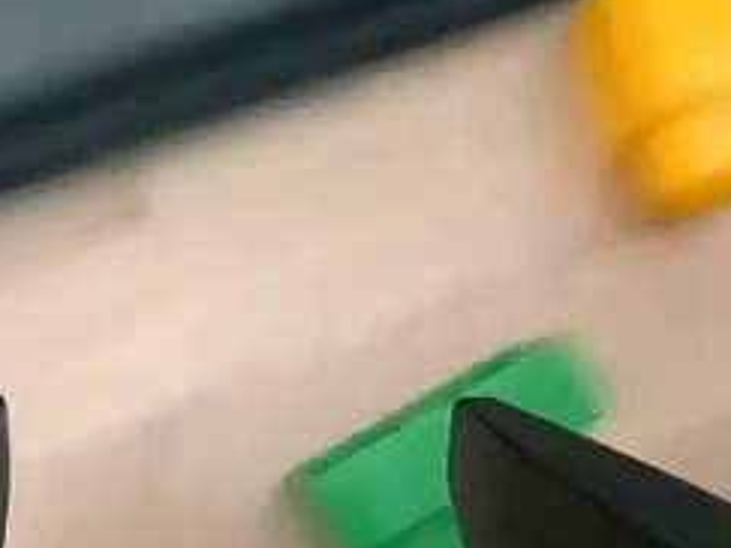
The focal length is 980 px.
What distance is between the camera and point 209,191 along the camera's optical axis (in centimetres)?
24.4

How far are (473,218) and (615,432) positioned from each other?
6.1 cm

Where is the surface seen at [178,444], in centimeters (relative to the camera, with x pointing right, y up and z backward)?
(-4.4, -4.0, -22.6)

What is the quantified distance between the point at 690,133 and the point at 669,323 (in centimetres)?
4.7

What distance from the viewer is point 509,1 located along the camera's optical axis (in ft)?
0.879

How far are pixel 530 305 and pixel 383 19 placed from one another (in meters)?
0.079

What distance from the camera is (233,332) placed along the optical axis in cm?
23.6

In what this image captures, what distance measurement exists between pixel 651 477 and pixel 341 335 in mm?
153

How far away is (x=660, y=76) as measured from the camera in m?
0.247

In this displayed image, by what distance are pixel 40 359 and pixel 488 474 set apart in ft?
0.499

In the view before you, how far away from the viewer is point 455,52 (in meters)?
0.267

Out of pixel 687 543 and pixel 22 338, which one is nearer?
pixel 687 543

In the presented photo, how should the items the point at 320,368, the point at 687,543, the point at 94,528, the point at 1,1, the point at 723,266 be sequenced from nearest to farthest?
the point at 687,543, the point at 94,528, the point at 320,368, the point at 723,266, the point at 1,1

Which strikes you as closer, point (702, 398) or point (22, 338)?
point (22, 338)

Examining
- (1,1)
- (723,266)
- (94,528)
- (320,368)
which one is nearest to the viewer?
(94,528)

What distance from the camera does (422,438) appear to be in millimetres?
216

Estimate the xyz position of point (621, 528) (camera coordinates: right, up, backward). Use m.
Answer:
(0.019, -0.019, -0.079)

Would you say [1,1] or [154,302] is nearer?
[154,302]

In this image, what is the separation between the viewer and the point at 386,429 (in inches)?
8.87

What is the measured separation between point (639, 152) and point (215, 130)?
102 millimetres

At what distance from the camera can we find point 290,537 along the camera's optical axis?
226 mm

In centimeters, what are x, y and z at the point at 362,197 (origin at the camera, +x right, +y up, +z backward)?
(-0.2, 1.9, -25.1)

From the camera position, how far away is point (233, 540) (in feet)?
0.732
